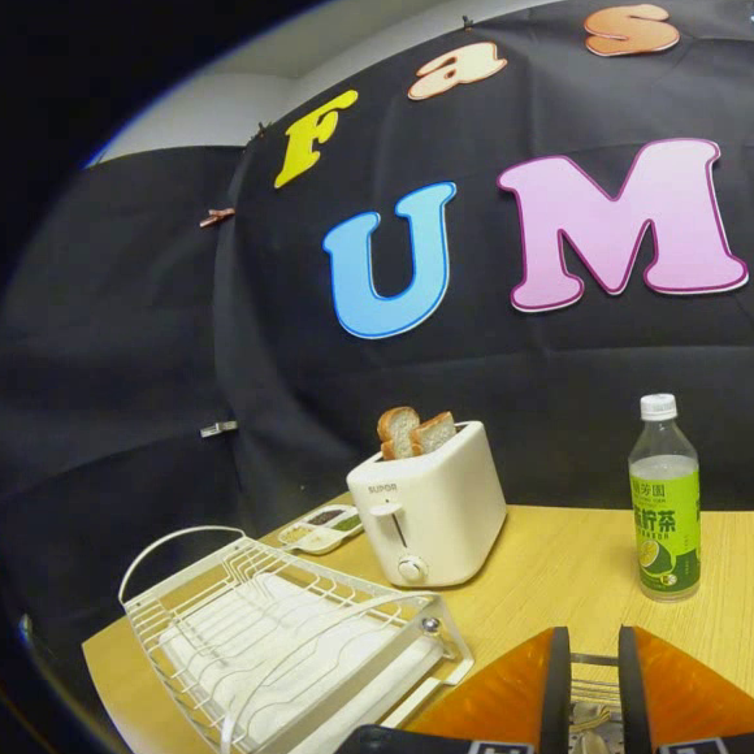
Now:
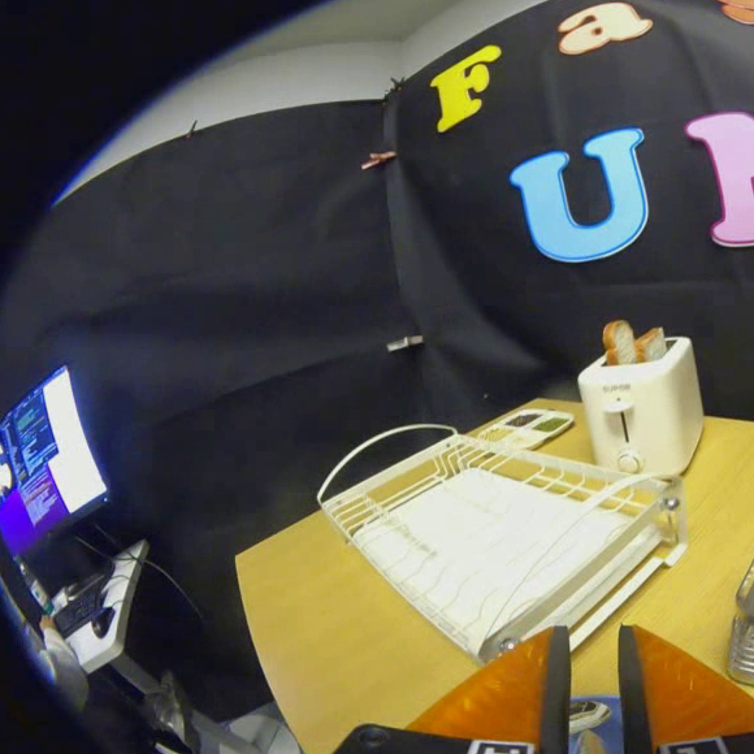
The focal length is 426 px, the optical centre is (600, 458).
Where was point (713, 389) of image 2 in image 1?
[521, 473]
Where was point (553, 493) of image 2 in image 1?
[331, 602]
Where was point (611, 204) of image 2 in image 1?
[413, 271]
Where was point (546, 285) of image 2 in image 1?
[350, 364]
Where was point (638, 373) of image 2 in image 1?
[407, 470]
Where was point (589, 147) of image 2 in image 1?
[401, 206]
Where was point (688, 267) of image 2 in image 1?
[488, 338]
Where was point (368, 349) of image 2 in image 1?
[184, 433]
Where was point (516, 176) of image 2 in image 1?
[329, 241]
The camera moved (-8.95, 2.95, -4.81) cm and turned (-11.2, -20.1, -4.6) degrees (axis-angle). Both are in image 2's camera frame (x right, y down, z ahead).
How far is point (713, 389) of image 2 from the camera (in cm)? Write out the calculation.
Match in image 1: (521, 473)
Lens distortion: too large to triangulate
Depth by eye ≈ 72.6 cm
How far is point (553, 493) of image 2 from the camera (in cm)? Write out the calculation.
Match in image 1: (331, 602)
Lens distortion: too large to triangulate
Depth by eye ≈ 54.1 cm
